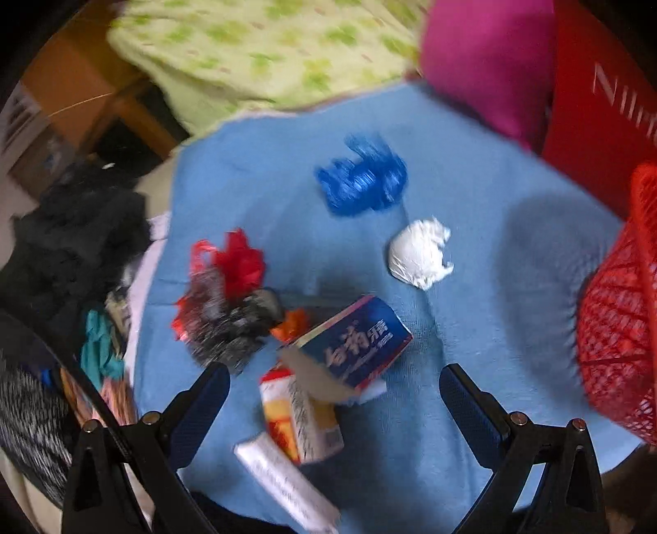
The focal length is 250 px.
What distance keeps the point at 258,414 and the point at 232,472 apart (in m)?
0.081

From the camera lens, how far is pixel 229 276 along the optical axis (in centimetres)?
26.3

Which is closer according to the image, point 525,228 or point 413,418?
point 413,418

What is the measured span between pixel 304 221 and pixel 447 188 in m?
0.182

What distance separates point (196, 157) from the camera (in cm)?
47.0

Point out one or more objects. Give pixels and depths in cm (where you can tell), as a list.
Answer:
- white box [283,480]
- red mesh basket [620,327]
- yellow-red carton [303,419]: 16.5 cm
- blue toothpaste box [357,345]
- blue bag [363,180]: 23.5 cm

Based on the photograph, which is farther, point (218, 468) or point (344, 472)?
point (218, 468)

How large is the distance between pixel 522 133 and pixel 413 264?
0.898 ft

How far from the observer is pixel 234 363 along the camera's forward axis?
225 millimetres

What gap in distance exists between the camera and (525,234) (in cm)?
20.2

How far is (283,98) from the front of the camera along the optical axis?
0.529 m

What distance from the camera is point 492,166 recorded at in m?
0.249

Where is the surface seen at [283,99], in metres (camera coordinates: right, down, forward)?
(-0.134, -0.513, 0.528)

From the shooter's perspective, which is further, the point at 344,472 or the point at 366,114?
the point at 366,114

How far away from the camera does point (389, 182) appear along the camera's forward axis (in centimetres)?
23.9

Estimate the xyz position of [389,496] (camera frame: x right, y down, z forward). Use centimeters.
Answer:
(4.7, 17.3, 15.1)

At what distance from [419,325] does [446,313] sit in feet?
0.089

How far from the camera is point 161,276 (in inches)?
14.97
